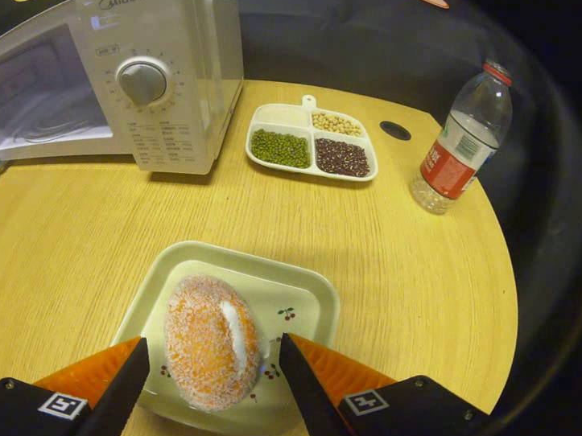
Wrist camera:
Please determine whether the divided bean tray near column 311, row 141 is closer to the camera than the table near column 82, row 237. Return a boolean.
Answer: False
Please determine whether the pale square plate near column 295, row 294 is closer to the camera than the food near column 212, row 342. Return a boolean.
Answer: False
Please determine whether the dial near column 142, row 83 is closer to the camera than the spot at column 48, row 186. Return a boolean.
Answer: True
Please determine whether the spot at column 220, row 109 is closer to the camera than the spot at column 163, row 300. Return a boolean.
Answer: False
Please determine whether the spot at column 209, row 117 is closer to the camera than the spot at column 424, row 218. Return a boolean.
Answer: True
